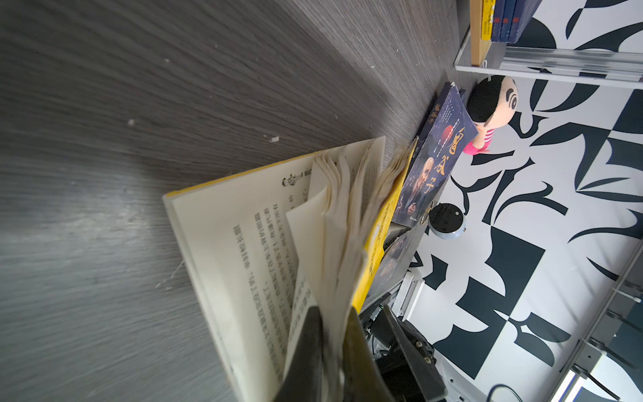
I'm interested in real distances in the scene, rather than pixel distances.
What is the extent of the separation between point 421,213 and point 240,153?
15.64 inches

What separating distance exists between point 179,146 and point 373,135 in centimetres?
18.7

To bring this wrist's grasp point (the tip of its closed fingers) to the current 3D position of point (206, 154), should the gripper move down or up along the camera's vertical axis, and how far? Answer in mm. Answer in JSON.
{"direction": "up", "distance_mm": 70}

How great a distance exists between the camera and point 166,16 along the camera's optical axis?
0.287ft

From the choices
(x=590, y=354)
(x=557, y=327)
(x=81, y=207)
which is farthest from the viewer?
(x=557, y=327)

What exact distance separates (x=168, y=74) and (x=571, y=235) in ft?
2.92

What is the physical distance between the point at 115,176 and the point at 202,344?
136 mm

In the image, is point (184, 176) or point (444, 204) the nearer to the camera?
point (184, 176)

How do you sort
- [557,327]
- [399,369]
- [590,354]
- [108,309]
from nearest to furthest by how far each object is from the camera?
1. [108,309]
2. [399,369]
3. [590,354]
4. [557,327]

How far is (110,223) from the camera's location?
0.10 metres

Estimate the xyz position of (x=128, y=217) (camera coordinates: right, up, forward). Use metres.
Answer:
(-0.093, -0.011, 0.103)

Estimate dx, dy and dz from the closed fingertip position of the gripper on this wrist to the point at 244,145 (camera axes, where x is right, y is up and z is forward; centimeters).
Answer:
(-5.0, 7.7, 3.9)

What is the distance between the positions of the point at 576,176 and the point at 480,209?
9.29 inches

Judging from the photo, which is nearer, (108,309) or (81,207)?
(81,207)

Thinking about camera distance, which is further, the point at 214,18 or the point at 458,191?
the point at 458,191

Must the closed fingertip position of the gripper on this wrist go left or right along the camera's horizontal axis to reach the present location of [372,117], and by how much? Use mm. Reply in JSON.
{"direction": "right", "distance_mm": 44}

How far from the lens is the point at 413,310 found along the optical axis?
2.635 ft

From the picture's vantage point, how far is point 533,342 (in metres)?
0.62

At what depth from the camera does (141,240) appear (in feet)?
0.36

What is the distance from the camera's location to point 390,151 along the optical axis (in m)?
0.30

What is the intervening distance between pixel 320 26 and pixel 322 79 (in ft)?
0.10

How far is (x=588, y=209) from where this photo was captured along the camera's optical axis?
58.9cm

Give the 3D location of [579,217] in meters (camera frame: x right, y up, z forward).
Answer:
(0.663, -0.065, 0.597)

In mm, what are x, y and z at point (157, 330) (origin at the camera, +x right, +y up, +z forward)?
(-104, -78, 136)

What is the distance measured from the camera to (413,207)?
1.329 feet

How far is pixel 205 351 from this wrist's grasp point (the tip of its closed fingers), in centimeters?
14.0

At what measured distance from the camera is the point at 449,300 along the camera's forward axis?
0.75m
